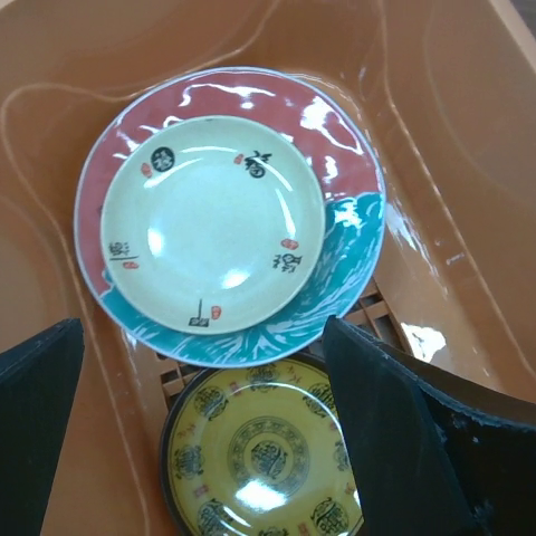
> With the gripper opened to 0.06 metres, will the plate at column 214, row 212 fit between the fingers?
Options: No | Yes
No
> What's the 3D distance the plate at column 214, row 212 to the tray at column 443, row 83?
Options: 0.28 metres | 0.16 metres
0.16 metres
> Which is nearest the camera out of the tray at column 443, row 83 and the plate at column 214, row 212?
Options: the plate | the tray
the tray
